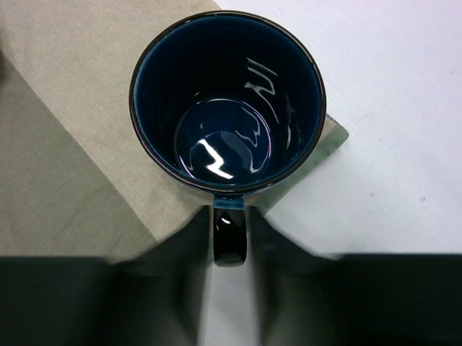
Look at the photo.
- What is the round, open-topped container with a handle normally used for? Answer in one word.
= Drinking
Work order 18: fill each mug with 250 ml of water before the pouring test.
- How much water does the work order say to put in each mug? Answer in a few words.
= 250 ml of water
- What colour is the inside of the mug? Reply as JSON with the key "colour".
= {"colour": "dark blue"}
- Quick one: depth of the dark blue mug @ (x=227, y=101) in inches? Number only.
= 7.3
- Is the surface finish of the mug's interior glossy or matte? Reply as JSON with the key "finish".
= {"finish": "glossy"}
